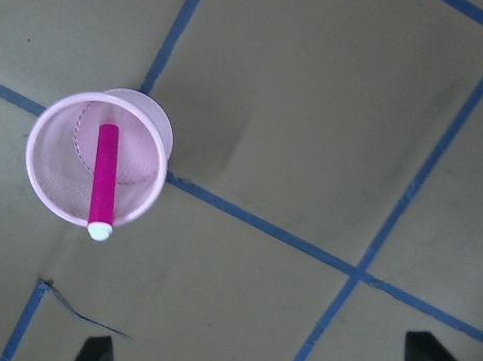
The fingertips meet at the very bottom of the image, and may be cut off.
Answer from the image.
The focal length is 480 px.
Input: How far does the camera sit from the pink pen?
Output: ~30.7 centimetres
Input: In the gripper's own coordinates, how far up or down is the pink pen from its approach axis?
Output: Up: 2.8 centimetres
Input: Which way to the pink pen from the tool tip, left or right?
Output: Left
